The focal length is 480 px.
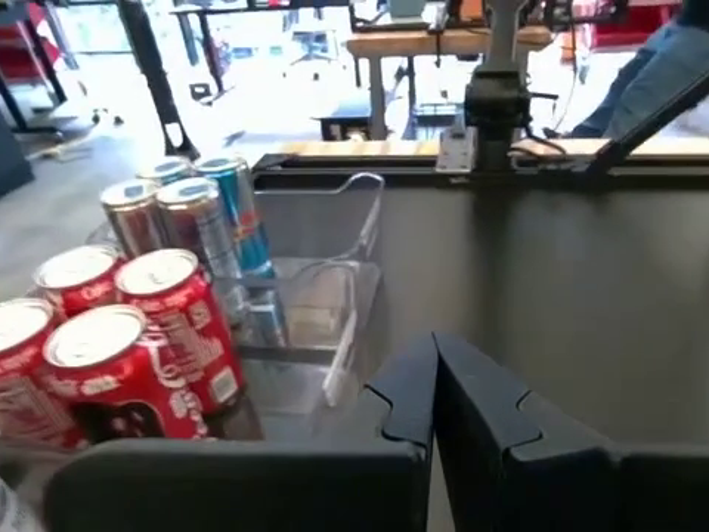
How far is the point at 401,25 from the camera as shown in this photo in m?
1.890

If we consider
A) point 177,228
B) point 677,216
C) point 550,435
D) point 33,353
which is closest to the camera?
point 550,435

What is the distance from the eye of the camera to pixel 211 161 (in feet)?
1.602

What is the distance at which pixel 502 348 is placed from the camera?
1.367ft

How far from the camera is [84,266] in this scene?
1.211 feet

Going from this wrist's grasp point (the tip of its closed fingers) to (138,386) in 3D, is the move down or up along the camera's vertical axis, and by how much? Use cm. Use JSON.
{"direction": "down", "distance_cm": 5.1}

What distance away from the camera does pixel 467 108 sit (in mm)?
655

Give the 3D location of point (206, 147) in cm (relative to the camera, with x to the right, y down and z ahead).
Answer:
(-94.1, -75.8, 312.7)

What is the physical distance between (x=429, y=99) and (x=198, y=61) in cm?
200.6

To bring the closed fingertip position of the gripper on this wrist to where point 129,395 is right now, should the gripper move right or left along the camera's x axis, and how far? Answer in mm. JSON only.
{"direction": "left", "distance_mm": 149}

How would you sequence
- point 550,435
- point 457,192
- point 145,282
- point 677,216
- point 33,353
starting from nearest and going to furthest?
point 550,435, point 33,353, point 145,282, point 677,216, point 457,192

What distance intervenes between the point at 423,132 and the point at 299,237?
6.905 feet

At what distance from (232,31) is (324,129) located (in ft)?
6.688

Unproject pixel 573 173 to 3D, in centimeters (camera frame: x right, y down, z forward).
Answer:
(31.1, -13.1, 65.7)

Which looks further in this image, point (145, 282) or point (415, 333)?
point (415, 333)

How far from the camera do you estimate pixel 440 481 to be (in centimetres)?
32.2

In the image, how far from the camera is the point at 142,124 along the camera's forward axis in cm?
395.8

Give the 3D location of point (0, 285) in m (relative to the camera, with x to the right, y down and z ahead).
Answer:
(-1.514, 0.086, 2.145)

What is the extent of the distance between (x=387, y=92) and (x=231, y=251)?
1864mm

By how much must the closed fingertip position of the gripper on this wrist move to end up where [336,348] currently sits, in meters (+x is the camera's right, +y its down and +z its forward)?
(-0.034, 0.055, 0.333)

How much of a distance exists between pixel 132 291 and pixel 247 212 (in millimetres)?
183

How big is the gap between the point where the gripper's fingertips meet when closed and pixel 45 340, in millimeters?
295

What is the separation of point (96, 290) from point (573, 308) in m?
0.408

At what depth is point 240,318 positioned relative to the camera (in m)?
0.496

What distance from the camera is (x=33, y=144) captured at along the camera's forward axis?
12.263 ft

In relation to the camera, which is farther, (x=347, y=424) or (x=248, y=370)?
(x=248, y=370)

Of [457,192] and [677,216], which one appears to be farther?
[457,192]
